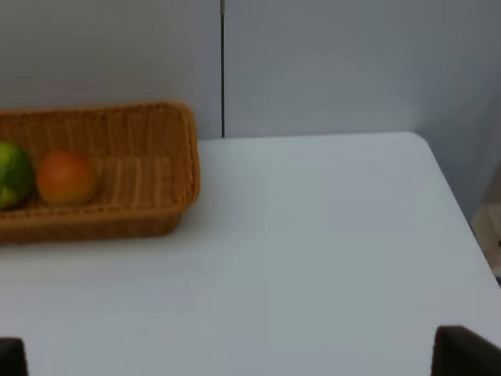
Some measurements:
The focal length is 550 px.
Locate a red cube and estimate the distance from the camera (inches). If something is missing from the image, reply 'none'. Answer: none
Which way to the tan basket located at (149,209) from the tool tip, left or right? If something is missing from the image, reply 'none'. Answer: left
